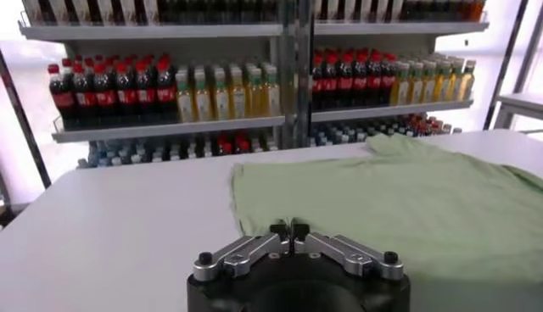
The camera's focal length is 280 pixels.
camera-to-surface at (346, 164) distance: 611 mm
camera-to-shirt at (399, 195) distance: 505 mm
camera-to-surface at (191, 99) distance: 1106 mm
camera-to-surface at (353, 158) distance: 620 mm
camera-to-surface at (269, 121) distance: 1180 mm
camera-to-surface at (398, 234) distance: 408 mm
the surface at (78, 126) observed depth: 1055 mm
